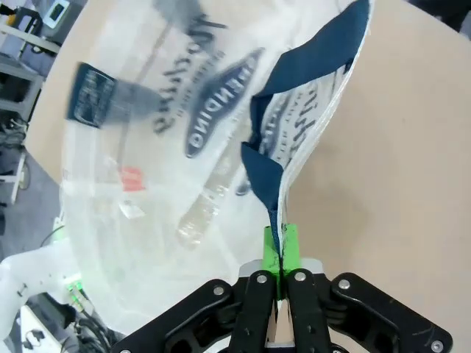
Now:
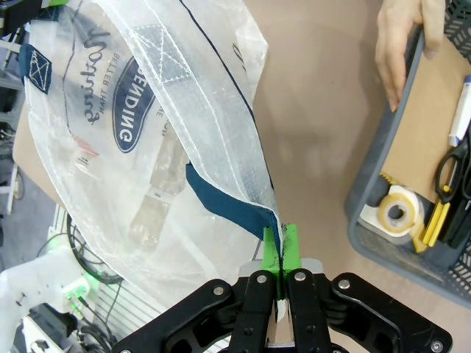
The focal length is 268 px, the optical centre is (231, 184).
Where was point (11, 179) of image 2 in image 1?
[17, 169]
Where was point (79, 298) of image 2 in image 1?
[80, 290]
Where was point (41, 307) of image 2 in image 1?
[40, 297]
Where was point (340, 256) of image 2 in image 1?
[343, 262]
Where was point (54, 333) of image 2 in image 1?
[50, 324]
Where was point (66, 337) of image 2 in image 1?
[63, 328]
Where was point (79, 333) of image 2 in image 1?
[76, 325]
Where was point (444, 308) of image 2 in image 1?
[440, 320]
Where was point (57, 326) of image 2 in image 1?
[54, 317]
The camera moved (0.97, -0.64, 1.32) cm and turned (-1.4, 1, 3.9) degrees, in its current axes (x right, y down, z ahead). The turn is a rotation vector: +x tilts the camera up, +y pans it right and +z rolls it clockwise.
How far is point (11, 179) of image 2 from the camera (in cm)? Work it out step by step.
Same point in image 1: (17, 169)
Lens distortion: too large to triangulate
Estimated depth: about 213.8 cm
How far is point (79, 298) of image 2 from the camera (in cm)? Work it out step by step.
Same point in image 1: (80, 290)
Lens distortion: too large to triangulate
Estimated depth: about 61.3 cm
